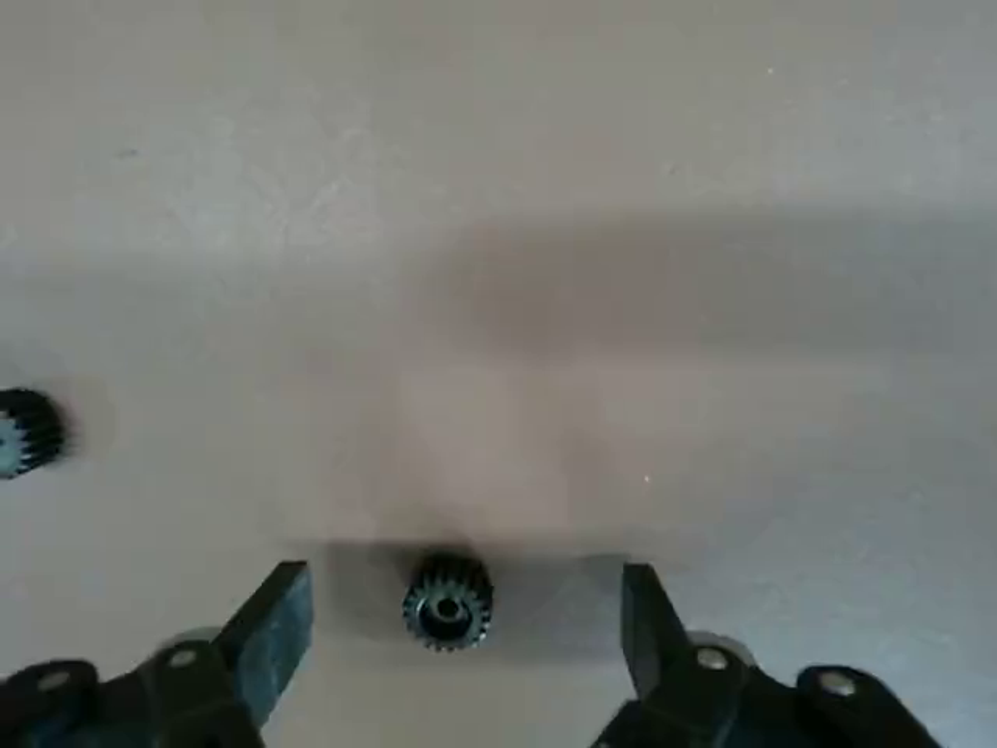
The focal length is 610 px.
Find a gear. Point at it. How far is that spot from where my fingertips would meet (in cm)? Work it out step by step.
Where the fingertips would meet: pixel (469, 578), depth ≈ 15.6 cm
Gear: pixel (447, 600), depth ≈ 15.1 cm
Ahead = object depth - fingertip depth = 15.1 - 15.6 = -0.5 cm
Right of the fingertips ≈ -0.5 cm
Down from the fingertips ≈ 0.4 cm
Distance = √(ahead² + right² + down²) = √((-0.5)² + (-0.5)² + 0.4²) = 0.8 cm
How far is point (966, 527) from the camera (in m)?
0.143
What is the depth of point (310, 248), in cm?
14.1
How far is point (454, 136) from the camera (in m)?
0.133
